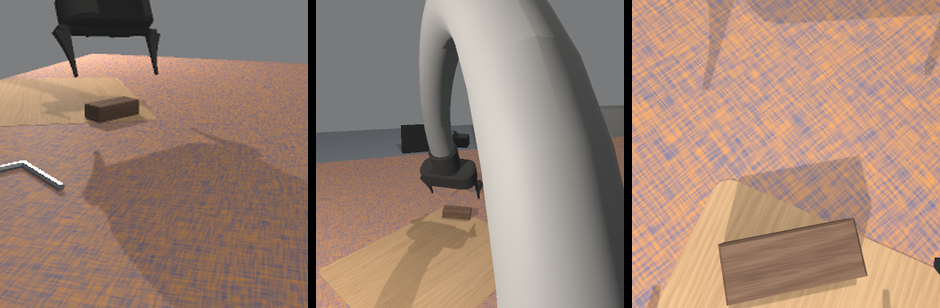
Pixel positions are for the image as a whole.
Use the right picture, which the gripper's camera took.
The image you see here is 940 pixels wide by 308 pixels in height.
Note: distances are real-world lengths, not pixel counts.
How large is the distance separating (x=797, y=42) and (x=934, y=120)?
0.286 ft

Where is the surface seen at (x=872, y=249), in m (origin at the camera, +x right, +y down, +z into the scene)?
(0.043, 0.047, 0.152)

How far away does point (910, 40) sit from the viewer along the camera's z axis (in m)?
0.181

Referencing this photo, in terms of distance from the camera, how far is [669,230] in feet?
0.485

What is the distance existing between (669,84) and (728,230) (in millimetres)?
83

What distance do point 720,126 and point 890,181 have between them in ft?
0.305

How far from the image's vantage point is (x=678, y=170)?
0.508ft

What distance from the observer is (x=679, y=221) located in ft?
0.489

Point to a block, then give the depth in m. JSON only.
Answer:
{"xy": [791, 260], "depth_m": 0.131}

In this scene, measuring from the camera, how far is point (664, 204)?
0.494ft

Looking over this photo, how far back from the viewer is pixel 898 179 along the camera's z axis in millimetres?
162

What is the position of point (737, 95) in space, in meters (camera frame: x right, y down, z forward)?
(-0.026, -0.032, 0.166)

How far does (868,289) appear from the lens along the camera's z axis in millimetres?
148

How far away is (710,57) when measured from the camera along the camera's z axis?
170 millimetres
